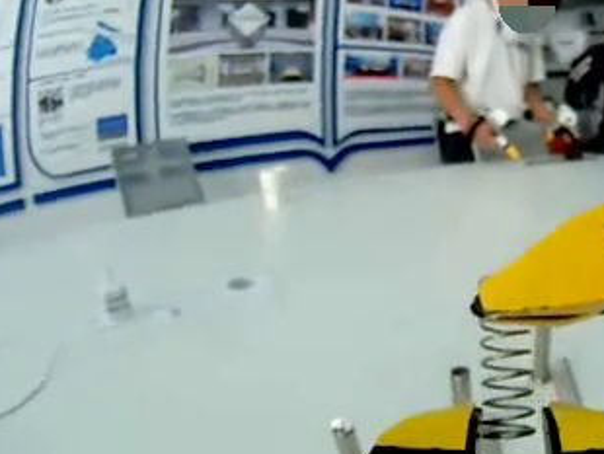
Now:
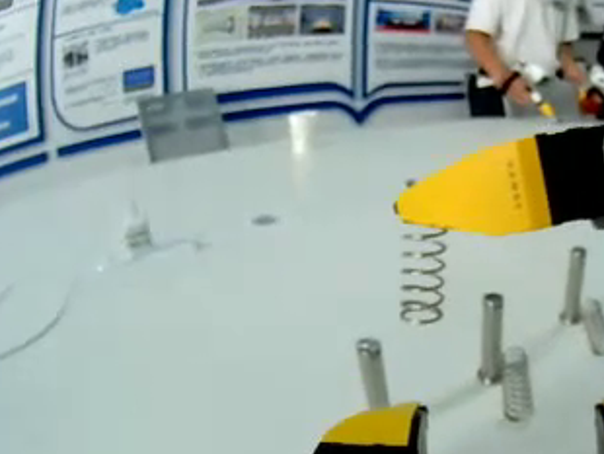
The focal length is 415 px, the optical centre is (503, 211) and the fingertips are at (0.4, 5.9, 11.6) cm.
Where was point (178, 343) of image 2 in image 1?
[163, 415]
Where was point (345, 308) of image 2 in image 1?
[323, 379]
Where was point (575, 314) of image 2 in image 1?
[545, 374]
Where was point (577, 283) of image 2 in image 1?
[546, 344]
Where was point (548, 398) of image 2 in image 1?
out of view
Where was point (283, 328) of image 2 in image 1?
[263, 400]
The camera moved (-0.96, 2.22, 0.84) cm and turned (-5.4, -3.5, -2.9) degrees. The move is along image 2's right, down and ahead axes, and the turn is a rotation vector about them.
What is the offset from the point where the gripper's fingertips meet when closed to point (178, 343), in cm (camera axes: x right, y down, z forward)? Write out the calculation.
Same point in image 1: (163, 415)
Lens distortion: too large to triangulate
Depth ≈ 22.2 cm
Right of the camera ≈ -23.8 cm
Down from the camera ≈ 9.7 cm
Offset = (right, down, depth) - fingertips = (-23.8, 9.7, 22.2) - (0.4, 5.9, 11.6) = (-24.2, 3.8, 10.6) cm
Between the fingers? no
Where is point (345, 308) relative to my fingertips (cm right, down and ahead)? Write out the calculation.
Same point in image 1: (323, 379)
Lens distortion: too large to triangulate
Depth ≈ 29.8 cm
Right of the camera ≈ -12.2 cm
Down from the camera ≈ 7.5 cm
Offset = (right, down, depth) - fingertips = (-12.2, 7.5, 29.8) - (0.4, 5.9, 11.6) = (-12.6, 1.6, 18.2) cm
Between the fingers? no
